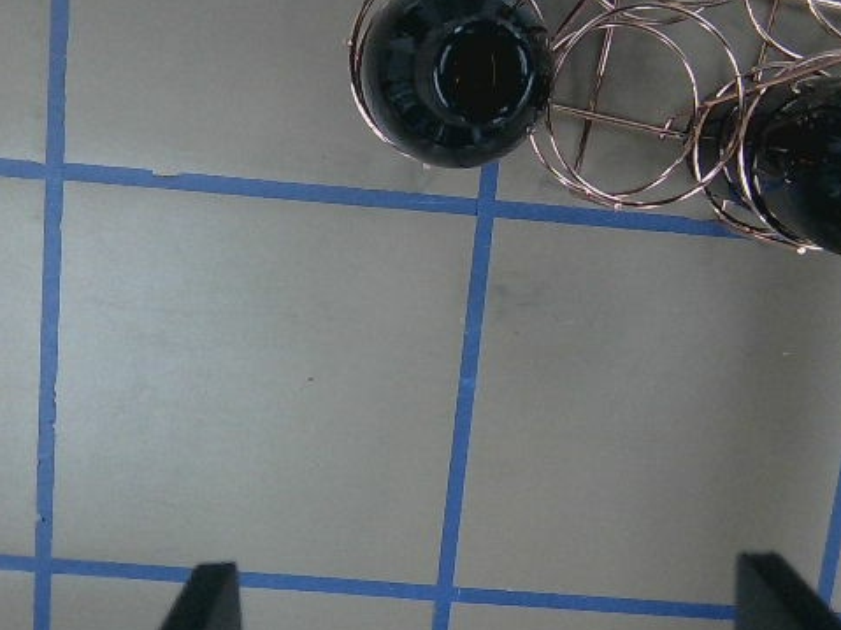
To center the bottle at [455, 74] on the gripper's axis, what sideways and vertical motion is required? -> Go 0.4 cm left and 10.4 cm up.
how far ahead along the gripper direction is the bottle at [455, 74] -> 5.0 cm more.
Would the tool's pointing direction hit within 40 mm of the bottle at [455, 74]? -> no
